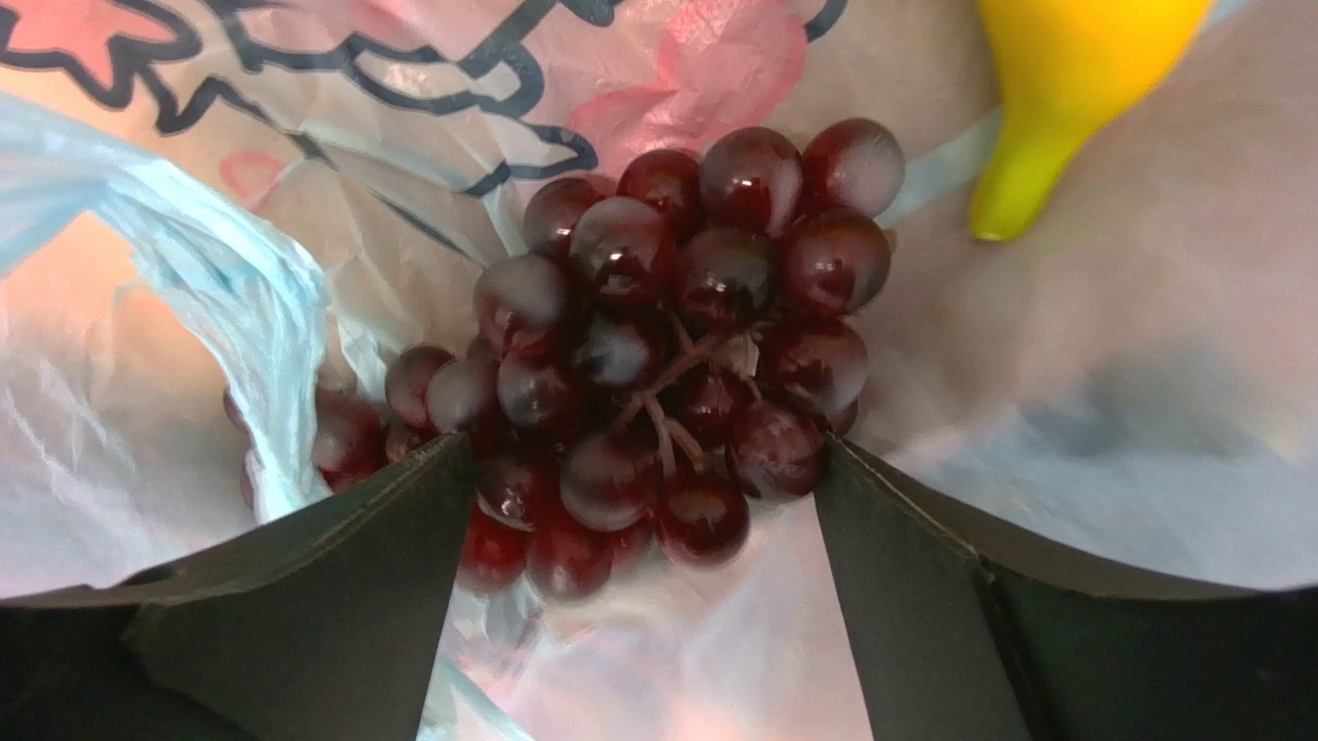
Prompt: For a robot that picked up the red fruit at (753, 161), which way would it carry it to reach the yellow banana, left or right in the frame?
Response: right

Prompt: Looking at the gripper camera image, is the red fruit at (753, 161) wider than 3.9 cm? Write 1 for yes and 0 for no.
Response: 0

